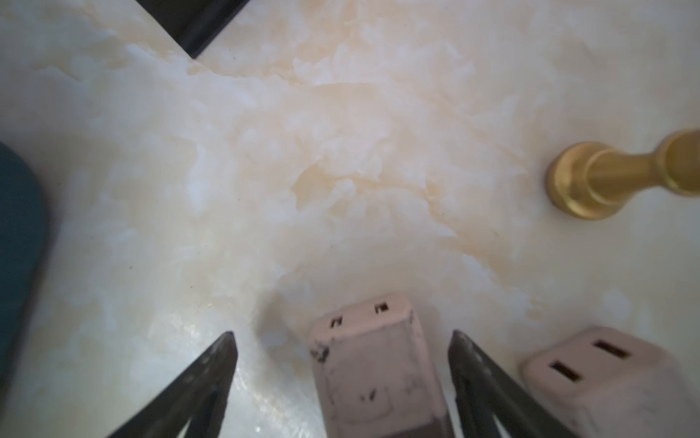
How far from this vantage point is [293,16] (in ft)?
0.38

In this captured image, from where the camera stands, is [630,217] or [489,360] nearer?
[489,360]

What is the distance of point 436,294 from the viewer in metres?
0.11

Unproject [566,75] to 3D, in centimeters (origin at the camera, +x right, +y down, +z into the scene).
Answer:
(10.1, -5.9, 11.1)

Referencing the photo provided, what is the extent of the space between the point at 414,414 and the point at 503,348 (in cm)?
5.5

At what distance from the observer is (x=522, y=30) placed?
4.45 inches

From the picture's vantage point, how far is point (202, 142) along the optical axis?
0.12 m

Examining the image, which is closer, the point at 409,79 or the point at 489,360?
the point at 489,360

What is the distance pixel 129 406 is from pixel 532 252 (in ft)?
0.61

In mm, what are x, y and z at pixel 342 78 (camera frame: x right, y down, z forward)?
(-1, -59, 114)

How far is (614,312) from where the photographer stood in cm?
10.3

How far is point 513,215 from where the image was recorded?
0.11 metres

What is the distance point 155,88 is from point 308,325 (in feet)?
0.41

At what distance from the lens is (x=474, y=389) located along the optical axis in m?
0.08

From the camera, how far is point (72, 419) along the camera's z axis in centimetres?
10.8

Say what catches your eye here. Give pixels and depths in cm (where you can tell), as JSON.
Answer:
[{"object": "gold pawn", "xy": [591, 177], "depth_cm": 9.3}, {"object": "loose pink plug", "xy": [373, 371]}]

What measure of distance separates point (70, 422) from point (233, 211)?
111mm

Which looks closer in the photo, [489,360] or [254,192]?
[489,360]
